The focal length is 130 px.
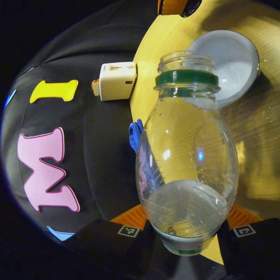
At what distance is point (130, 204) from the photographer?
0.429 m

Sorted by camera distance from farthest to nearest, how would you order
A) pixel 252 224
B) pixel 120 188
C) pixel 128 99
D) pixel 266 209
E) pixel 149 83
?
pixel 128 99 > pixel 120 188 > pixel 149 83 > pixel 266 209 > pixel 252 224

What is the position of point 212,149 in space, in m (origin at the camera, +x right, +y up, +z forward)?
(0.039, -0.006, 0.059)

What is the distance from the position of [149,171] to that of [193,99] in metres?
0.056

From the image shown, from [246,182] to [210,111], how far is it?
108 millimetres

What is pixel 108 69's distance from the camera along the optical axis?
1.403 feet

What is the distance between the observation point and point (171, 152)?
0.216 feet

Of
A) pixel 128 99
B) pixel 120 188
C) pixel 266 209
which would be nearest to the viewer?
pixel 266 209

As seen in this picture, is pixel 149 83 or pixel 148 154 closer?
pixel 148 154

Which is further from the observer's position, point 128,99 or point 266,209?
point 128,99

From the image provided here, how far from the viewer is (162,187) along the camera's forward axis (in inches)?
2.74

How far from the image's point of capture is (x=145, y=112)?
0.394 metres

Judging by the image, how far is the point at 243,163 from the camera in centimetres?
9.5

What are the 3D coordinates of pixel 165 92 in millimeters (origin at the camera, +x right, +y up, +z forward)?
(14, 34, 73)

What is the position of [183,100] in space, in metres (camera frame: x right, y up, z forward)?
(0.024, 0.027, 0.066)

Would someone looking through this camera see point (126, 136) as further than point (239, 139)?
Yes

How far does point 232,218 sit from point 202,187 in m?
0.053

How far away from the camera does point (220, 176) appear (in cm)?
5.8

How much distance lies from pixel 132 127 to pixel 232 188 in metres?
0.422

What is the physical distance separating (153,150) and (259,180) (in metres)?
0.116

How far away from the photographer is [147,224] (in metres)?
0.079

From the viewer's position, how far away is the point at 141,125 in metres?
0.433
